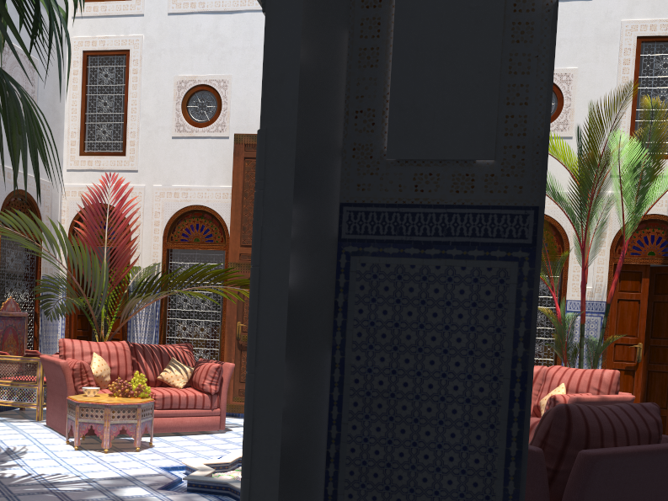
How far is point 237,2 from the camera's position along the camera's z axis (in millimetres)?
6966

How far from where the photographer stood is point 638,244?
6160 mm

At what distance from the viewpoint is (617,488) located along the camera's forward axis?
7.64ft

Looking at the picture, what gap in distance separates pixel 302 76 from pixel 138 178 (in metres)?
5.34

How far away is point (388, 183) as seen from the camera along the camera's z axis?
6.06 ft

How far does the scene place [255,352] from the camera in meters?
1.57

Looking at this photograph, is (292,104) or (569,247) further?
(569,247)

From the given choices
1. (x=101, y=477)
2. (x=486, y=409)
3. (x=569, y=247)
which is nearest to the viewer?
(x=486, y=409)

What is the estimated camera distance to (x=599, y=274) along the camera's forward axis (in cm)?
616

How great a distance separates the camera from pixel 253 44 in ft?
22.7

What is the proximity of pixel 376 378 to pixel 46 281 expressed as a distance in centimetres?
571

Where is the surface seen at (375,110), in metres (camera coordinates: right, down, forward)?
(0.10, -0.33, 1.87)

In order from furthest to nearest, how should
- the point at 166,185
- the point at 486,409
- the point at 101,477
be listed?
the point at 166,185 > the point at 101,477 > the point at 486,409

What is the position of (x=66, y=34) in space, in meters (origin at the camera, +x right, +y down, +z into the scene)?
(-1.13, -0.90, 3.25)

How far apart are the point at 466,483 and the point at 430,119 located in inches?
34.6

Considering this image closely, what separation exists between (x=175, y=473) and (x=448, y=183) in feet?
9.72

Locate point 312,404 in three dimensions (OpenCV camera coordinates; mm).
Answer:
(-55, 388, 1834)

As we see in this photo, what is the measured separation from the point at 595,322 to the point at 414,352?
477 cm

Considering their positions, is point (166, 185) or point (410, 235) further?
point (166, 185)

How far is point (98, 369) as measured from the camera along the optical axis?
5.25 meters

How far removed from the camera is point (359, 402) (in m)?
1.80

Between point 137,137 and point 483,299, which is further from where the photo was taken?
point 137,137

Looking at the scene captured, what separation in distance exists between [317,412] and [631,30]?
18.2 ft
